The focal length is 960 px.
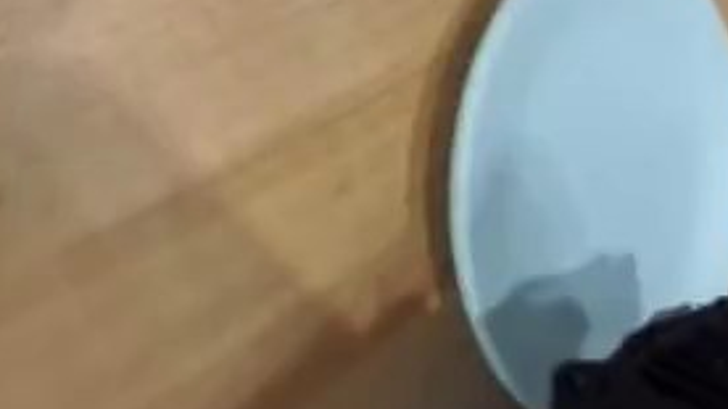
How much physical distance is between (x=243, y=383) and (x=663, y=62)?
0.127m

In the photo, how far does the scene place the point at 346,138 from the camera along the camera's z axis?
174mm

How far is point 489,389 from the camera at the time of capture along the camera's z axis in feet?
0.664

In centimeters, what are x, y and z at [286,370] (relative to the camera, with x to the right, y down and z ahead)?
(-1.3, 2.9, 16.9)

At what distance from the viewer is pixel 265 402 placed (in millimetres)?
167

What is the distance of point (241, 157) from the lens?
16.0 centimetres

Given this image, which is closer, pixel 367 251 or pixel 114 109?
pixel 114 109

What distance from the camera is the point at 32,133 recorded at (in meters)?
0.140

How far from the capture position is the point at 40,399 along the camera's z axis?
14.3cm

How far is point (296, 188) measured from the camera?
16.8cm

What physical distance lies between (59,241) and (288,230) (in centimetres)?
3.8

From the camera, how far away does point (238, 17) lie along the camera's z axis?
158 millimetres

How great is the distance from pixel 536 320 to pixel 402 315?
0.112ft

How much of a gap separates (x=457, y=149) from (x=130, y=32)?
0.201 feet

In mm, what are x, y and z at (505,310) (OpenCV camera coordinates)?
(29, 21, 193)

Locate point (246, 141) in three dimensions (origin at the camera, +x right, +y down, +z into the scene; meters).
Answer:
(-0.018, -0.010, 0.161)

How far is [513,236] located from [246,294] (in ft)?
0.196

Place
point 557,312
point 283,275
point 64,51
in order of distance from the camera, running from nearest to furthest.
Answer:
point 64,51 < point 283,275 < point 557,312

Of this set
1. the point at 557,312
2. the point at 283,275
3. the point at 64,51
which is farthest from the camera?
the point at 557,312

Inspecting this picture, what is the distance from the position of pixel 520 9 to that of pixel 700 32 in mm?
68

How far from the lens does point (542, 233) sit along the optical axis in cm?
20.2

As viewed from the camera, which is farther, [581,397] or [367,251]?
[367,251]
